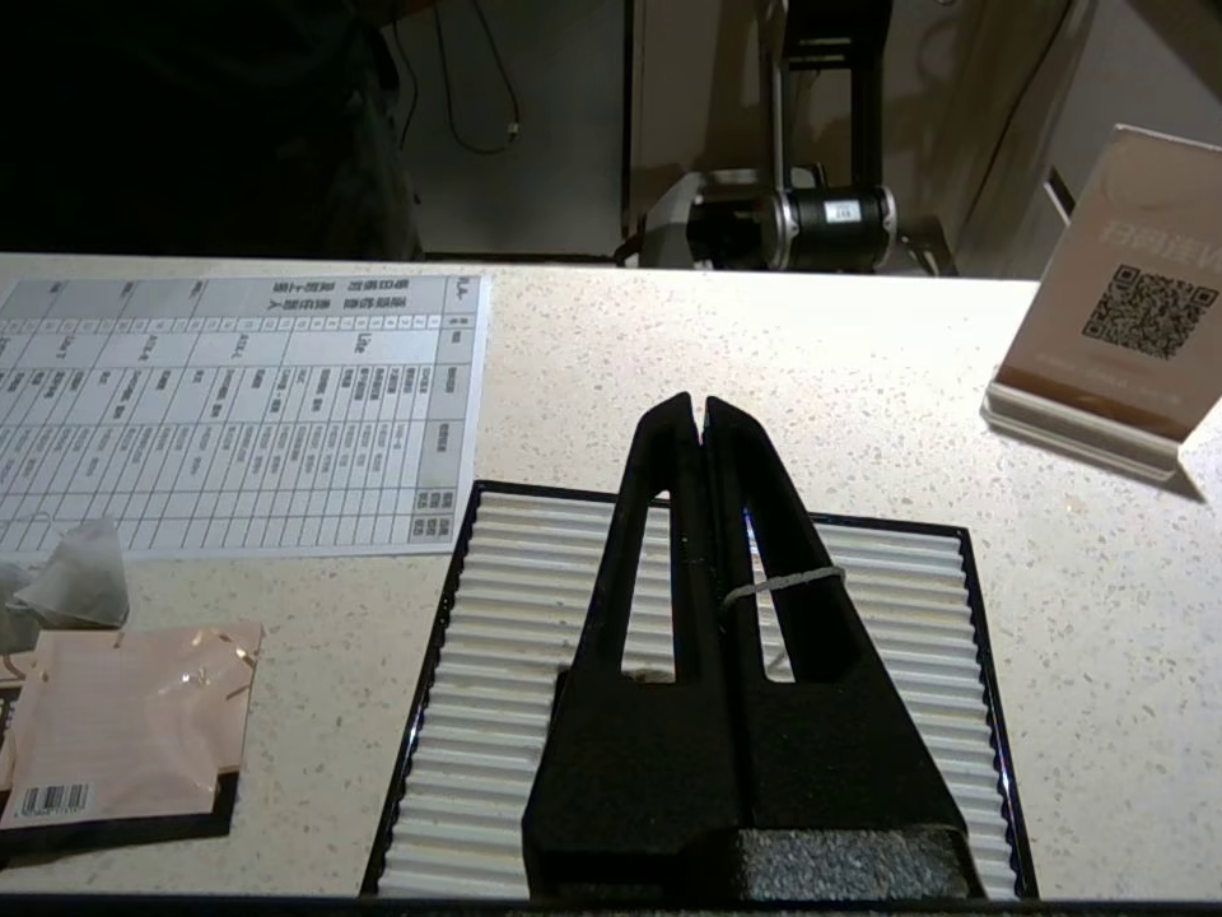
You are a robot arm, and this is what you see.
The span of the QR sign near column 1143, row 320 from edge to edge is 4.3 cm.
